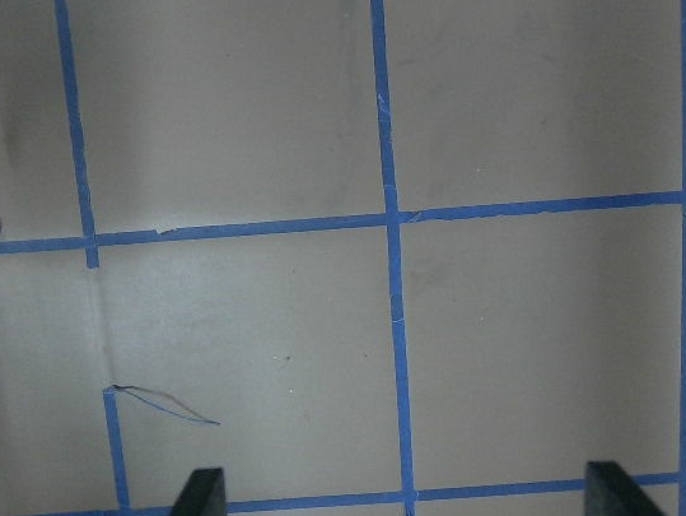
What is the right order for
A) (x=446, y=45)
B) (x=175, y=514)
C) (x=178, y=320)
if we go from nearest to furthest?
(x=175, y=514), (x=446, y=45), (x=178, y=320)

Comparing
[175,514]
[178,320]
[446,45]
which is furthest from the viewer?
[178,320]

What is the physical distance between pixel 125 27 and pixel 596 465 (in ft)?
1.499

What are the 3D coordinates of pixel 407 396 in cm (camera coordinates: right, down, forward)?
(5.5, 11.7, 49.7)

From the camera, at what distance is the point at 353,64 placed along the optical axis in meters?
0.462

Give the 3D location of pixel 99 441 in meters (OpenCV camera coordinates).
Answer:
(-0.208, 0.157, 0.509)

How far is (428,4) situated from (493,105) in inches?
3.60

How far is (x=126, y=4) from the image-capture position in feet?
1.511

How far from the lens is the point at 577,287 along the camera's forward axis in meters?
0.481

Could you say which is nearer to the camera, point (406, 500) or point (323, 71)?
point (323, 71)

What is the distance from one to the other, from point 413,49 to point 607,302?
258 millimetres

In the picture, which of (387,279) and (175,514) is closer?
(175,514)

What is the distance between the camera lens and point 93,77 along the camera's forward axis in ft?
1.536

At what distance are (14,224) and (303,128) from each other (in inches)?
9.73

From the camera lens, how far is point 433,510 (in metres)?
0.510

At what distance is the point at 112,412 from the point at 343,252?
238 millimetres

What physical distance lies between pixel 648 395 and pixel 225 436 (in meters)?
0.360

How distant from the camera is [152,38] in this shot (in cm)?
46.3

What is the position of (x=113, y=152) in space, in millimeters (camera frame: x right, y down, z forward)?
(-182, -84, 476)

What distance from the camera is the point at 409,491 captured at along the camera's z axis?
508mm

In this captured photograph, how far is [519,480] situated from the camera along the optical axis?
0.505m

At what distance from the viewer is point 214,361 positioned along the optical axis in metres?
0.497
